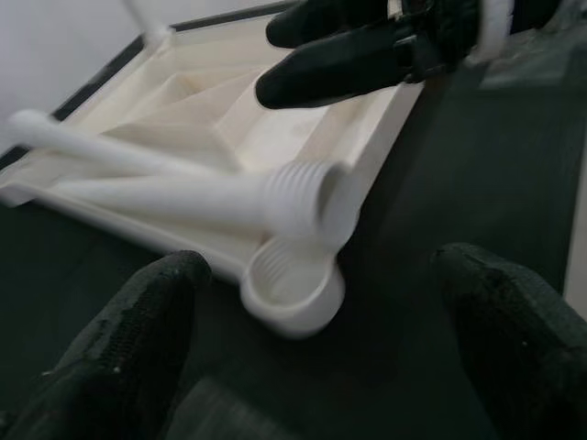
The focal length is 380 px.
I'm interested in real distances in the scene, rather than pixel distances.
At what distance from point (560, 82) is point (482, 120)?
0.206 feet

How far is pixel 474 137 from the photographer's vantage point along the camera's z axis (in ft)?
0.941

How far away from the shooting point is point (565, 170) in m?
0.240

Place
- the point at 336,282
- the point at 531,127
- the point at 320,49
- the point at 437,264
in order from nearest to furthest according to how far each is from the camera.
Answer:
1. the point at 437,264
2. the point at 320,49
3. the point at 336,282
4. the point at 531,127

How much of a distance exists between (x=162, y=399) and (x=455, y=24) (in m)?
0.157

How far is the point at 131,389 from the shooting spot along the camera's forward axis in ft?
0.200

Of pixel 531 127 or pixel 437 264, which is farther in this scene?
pixel 531 127

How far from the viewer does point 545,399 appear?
61mm

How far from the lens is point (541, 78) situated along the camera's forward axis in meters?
0.296

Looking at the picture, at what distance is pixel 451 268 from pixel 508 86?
0.926ft

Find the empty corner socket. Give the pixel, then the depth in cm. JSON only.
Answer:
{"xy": [293, 289], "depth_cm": 21.2}

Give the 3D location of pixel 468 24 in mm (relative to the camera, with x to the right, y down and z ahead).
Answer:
(64, -76, 141)

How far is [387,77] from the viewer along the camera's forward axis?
5.99 inches

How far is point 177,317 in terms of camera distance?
0.079 metres

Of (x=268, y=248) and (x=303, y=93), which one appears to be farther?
(x=268, y=248)

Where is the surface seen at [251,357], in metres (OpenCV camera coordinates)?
(-0.031, 0.087, 0.241)

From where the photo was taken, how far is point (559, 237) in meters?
0.217

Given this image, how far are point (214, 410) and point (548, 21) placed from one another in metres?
0.263
